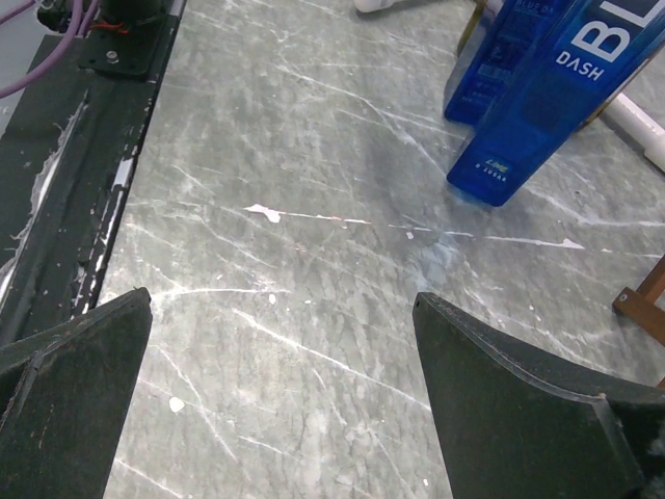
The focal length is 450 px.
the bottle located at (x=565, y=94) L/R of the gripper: Right
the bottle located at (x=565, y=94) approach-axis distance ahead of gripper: 211mm
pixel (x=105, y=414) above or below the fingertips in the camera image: Below
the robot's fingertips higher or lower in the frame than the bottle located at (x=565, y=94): Lower
